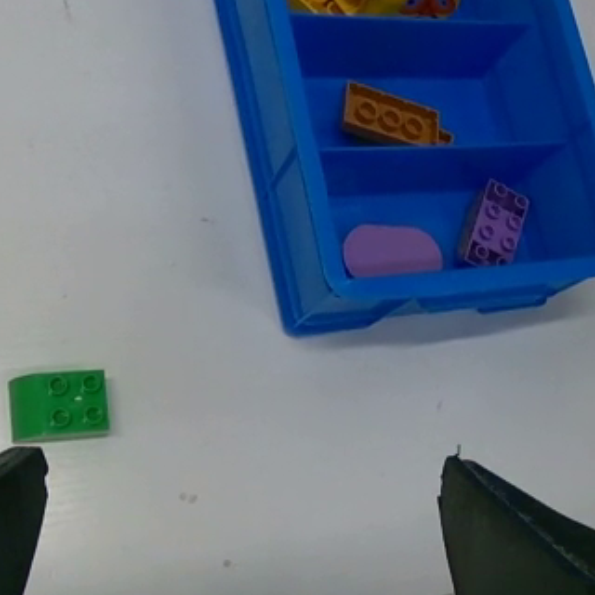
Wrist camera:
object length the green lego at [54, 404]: 0.046 metres
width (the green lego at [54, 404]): 0.032 metres
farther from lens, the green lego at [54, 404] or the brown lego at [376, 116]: the brown lego
